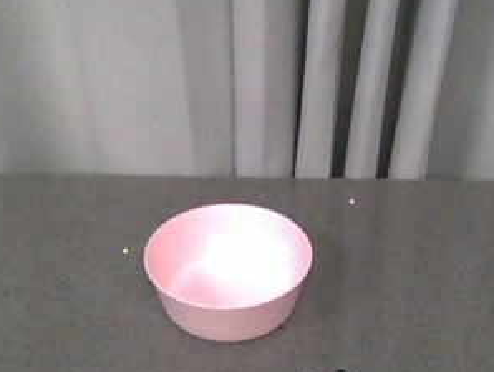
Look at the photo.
the pink bowl_width:
0.115 metres
